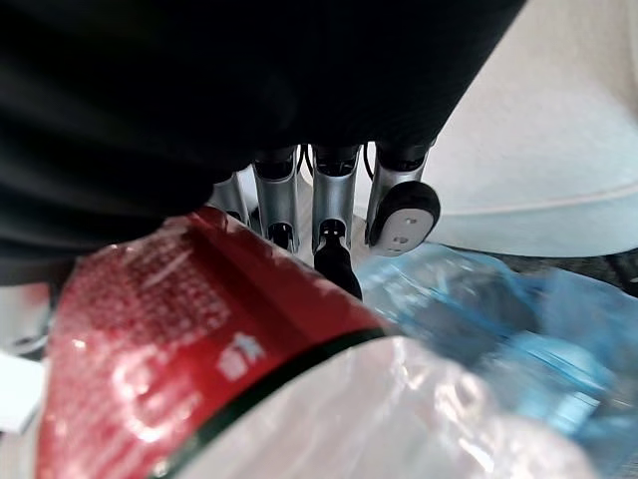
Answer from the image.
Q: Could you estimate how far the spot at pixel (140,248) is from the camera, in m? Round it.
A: 0.08 m
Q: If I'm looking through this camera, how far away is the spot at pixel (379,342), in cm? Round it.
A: 7 cm
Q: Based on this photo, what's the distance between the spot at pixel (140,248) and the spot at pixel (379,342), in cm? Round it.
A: 6 cm
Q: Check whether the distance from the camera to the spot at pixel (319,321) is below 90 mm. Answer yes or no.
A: yes
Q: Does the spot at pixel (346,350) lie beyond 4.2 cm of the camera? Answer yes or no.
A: yes
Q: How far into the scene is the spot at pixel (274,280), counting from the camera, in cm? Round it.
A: 7 cm
